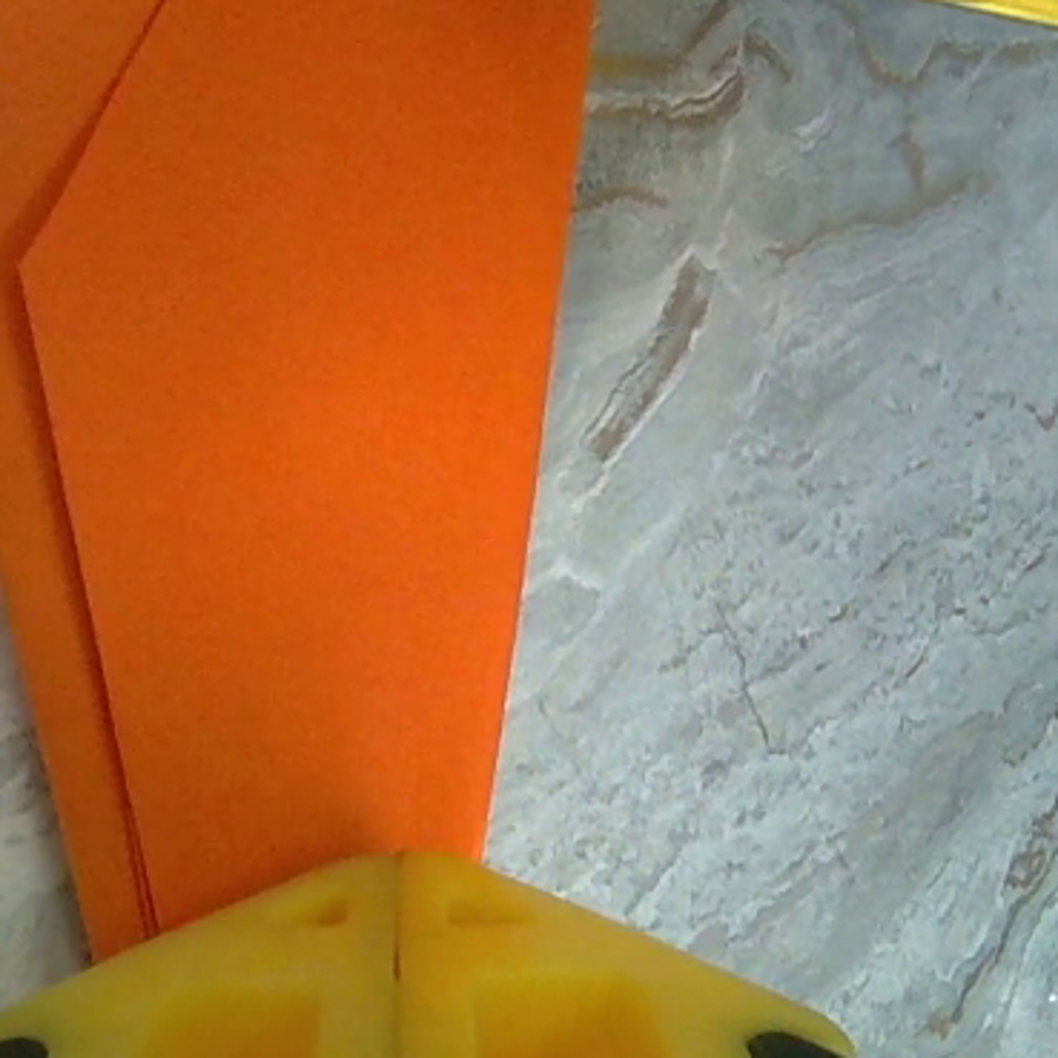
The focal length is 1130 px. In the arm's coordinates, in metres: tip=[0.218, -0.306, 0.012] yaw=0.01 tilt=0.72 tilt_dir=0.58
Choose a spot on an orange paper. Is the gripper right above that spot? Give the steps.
Orange paper: at (230, 78)
Spot straight below the gripper: (369, 911)
Gap right in the picture ≈ -0.014 m
Gap up in the picture ≈ 0.065 m
Picture right, in the arm's axes = (cos(yaw), sin(yaw)) = (cos(0.01), sin(0.01)) = (1.000, 0.010)
Picture up, in the arm's axes = (-sin(yaw), cos(yaw)) = (-0.010, 1.000)
Move = gap right · picture right + gap up · picture up = -0.014 · (1.000, 0.010) + 0.065 · (-0.010, 1.000) = (-0.015, 0.065) m
Target = tip + move = (0.218, -0.306) + (-0.015, 0.065) = (0.203, -0.241) m
Distance to move = √((-0.015)² + 0.065²) = 0.067 m
Lined up (within 0.02 m)? 0.067 ≥ 0.02, so no
